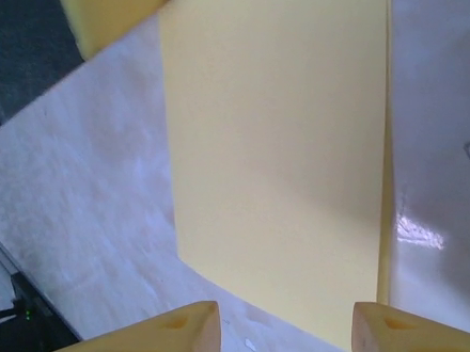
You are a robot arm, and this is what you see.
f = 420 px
how far forward along the gripper's axis is the pale yellow paper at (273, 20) relative to the finger tips
Answer in mm. About 55 millimeters
does the gripper's pointing line pass within 30 millimeters of the pale yellow paper
True or false? False
